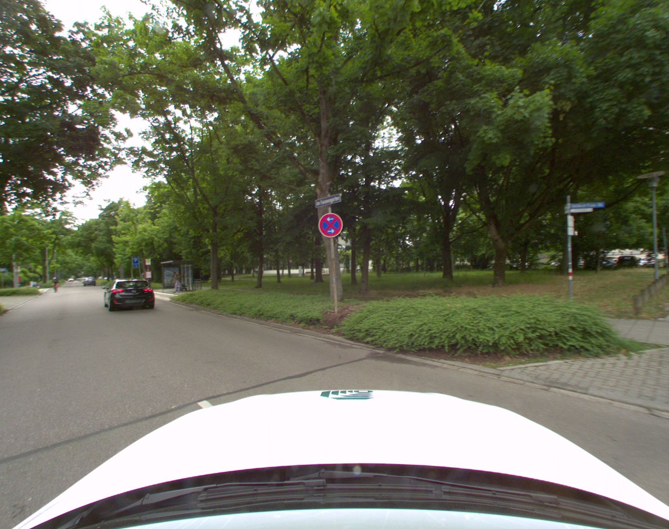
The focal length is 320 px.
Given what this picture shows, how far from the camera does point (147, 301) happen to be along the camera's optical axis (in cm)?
1450

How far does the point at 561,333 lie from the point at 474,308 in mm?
1364

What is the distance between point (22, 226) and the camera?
3329cm

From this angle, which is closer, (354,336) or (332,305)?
(354,336)

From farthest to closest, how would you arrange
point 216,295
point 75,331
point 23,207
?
point 23,207
point 216,295
point 75,331

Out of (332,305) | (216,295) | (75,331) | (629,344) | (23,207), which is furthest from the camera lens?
(23,207)

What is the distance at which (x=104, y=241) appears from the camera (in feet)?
160

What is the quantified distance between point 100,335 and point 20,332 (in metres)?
3.67

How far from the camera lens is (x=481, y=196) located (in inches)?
483

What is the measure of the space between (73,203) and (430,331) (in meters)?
23.9

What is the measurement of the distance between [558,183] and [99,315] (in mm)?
19625

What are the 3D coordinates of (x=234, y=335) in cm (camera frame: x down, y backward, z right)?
(179, -827, -255)

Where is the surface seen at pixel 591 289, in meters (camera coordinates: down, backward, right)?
(1.01, -12.62, 10.33)

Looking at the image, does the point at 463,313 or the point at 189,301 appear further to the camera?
the point at 189,301

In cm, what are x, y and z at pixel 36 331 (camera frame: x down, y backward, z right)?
(205, -1022, -929)

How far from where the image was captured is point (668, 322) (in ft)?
22.6

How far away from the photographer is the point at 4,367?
5.94m

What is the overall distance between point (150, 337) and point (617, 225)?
30407 millimetres

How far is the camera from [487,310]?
225 inches

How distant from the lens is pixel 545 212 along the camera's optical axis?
46.3 feet

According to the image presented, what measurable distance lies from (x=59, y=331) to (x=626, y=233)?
35.5m

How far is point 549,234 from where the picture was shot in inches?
979

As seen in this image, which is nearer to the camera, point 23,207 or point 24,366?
point 24,366
